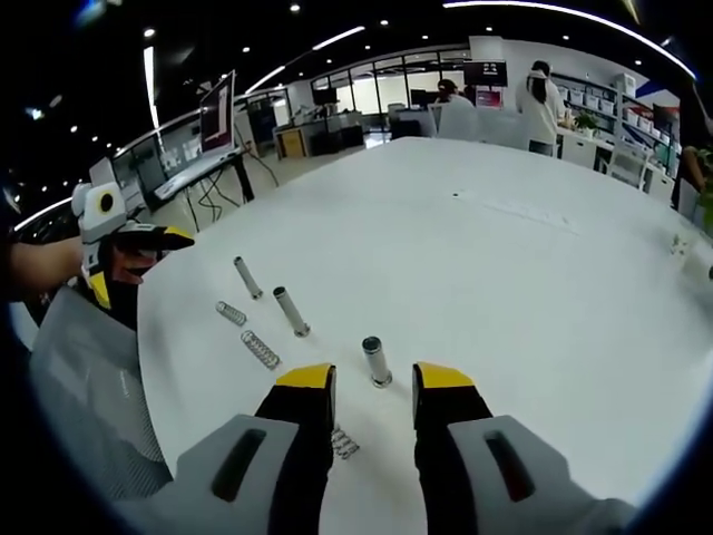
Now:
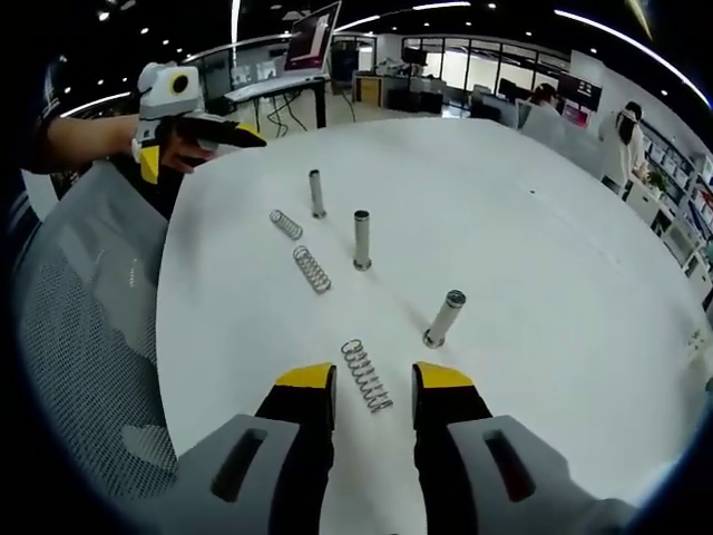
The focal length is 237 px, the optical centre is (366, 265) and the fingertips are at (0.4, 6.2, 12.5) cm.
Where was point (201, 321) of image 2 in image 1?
[188, 419]
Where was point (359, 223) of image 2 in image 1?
[280, 299]
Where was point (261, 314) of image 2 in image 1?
[231, 400]
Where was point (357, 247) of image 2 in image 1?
[289, 319]
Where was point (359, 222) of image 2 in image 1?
[280, 298]
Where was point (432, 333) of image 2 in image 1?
[377, 375]
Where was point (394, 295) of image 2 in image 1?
[336, 351]
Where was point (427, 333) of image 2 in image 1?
[372, 377]
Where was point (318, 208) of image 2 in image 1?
[253, 290]
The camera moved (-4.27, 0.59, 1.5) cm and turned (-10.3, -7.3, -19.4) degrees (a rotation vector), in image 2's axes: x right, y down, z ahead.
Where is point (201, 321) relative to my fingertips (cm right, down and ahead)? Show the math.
Match in image 1: (188, 419)
Lens distortion: too large to triangulate
Depth ≈ 17.1 cm
Right of the camera ≈ -14.9 cm
Down from the camera ≈ 5.1 cm
From the fingertips = (right, down, depth) - fingertips = (-14.9, 5.1, 17.1) - (0.4, 6.2, 12.5) = (-15.3, -1.1, 4.6) cm
Between the fingers? no
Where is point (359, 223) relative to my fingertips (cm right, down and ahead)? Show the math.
Match in image 1: (280, 299)
Lens distortion: too large to triangulate
Depth ≈ 18.0 cm
Right of the camera = (x - centre x) * depth / focal length = (359 - 366) * 18.0 / 237 = -0.5 cm
Down from the camera = (y - centre y) * depth / focal length = (223 - 265) * 18.0 / 237 = -3.2 cm
From the fingertips = (right, down, depth) - fingertips = (-0.5, -3.2, 18.0) - (0.4, 6.2, 12.5) = (-0.9, -9.4, 5.5) cm
Between the fingers? no
